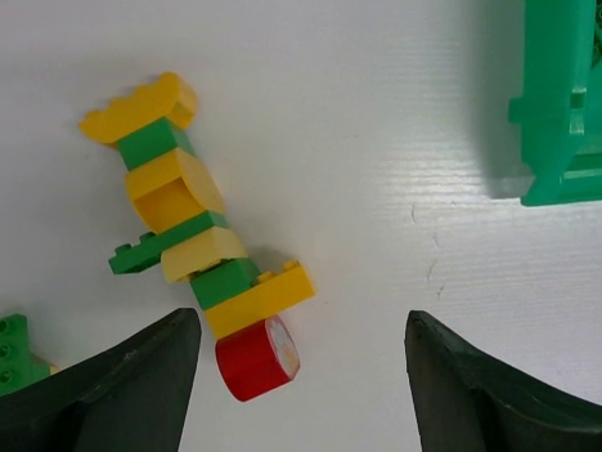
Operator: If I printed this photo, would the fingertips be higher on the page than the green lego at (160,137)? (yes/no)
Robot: no
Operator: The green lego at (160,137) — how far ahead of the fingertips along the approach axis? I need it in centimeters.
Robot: approximately 14.4 centimeters
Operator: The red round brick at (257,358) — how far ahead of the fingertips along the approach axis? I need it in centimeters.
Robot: approximately 5.0 centimeters
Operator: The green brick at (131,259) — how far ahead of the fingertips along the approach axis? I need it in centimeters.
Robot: approximately 9.4 centimeters
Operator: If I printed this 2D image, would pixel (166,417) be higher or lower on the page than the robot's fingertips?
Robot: lower
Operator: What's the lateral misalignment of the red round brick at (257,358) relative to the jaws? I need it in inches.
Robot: 1.1 inches left
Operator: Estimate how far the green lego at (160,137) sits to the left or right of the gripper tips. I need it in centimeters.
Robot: 8.1 centimeters left
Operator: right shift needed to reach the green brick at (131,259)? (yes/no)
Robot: no
